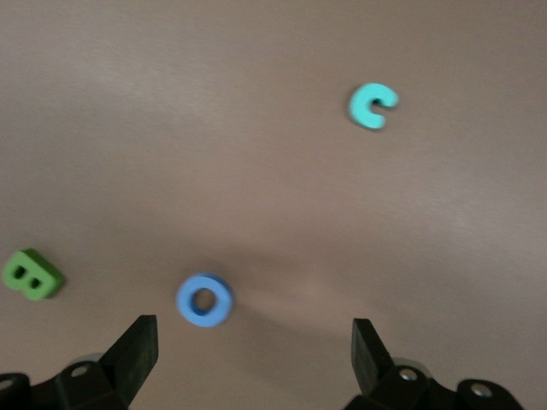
Please report the distance between the lens and the spot at (370, 213). [cm]
Looks like 20.4 centimetres.
what depth is the spot at (256, 239) at
[cm]
Its depth is about 20.8 centimetres.
Find the distance between the spot at (27, 358) and the camera. [cm]
Maybe 22.1 centimetres.
Under 30 centimetres from the camera, the spot at (157, 119)? Return a boolean.
true
Could you estimate how far the spot at (370, 95) is from the camera? [cm]
The depth is 18.9 centimetres.
Camera distance of the spot at (405, 295)? [cm]
Its depth is about 21.0 centimetres.
Depth to the spot at (397, 351), please. [cm]
The camera is 21.5 centimetres from the spot at (397, 351).
If you stretched a string from the spot at (405, 295) straight to the spot at (256, 239), how long would it be? [cm]
Roughly 10.1 centimetres in a straight line.
